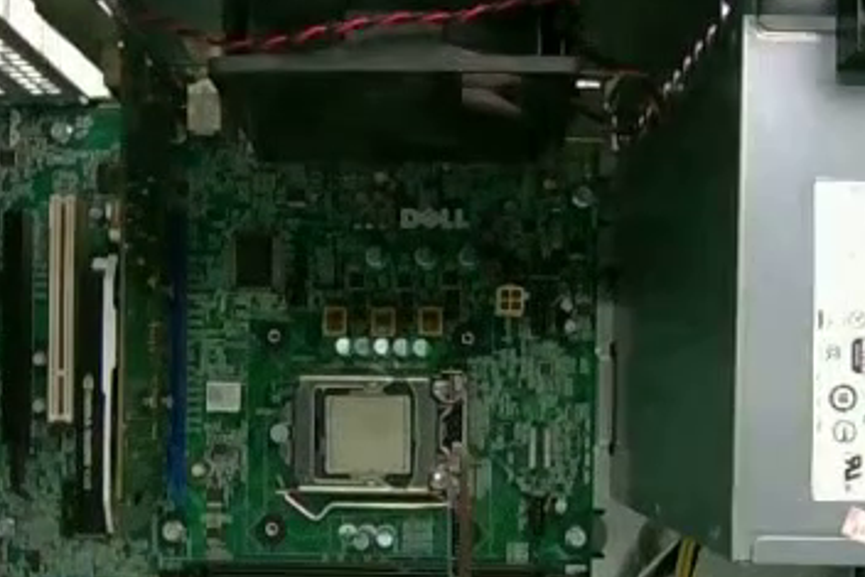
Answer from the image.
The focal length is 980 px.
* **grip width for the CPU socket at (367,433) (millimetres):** 55
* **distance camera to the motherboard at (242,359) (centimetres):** 38
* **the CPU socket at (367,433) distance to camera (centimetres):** 37
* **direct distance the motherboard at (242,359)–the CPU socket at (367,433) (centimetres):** 6
